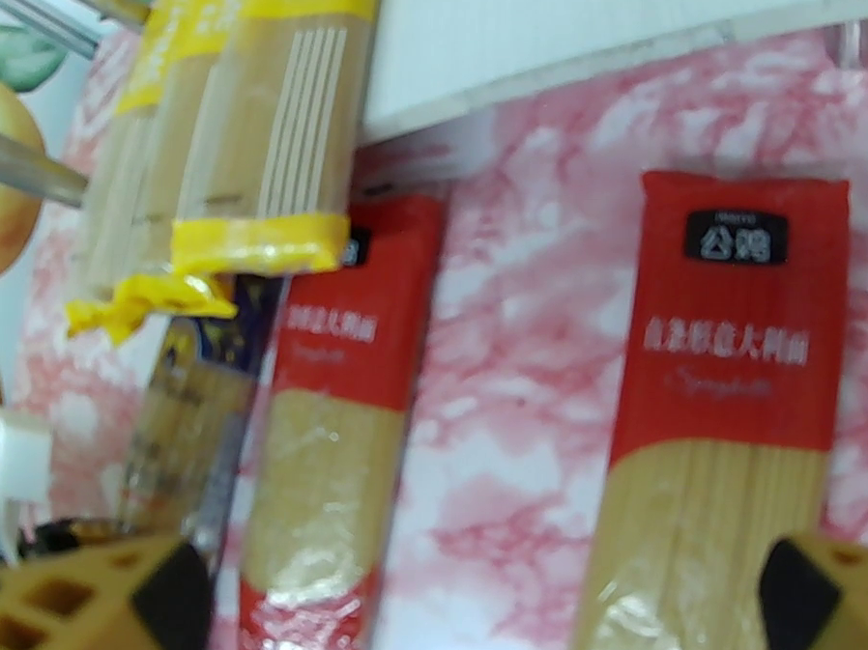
> If I tell you to grab whichever is farther right in the image, which do you take, the yellow pack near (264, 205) or the pasta package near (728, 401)?
(a) the pasta package (b) the yellow pack
a
> Which way would a fan aimed from the pasta package at the yellow pack push the air, right or left as seen by the camera?
(a) left (b) right
a
> With scissors working up from the picture's bottom, which of the pasta package or the yellow pack do they reach first?
(a) the pasta package (b) the yellow pack
a
